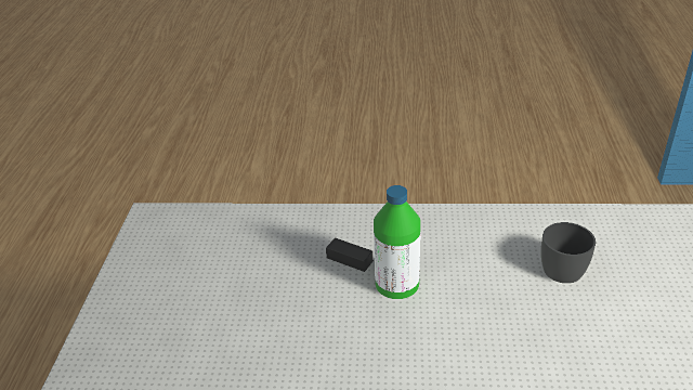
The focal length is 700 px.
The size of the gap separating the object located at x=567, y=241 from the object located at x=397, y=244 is 19 cm.
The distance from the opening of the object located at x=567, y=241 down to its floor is 6 cm.
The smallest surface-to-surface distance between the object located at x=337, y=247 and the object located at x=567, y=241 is 27 cm.
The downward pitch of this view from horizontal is 37 deg.
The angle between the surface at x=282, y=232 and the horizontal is 0 deg.
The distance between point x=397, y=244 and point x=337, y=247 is 16 cm.
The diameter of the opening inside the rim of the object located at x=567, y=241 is 7 cm.
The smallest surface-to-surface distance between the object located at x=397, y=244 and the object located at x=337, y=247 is 2 cm.
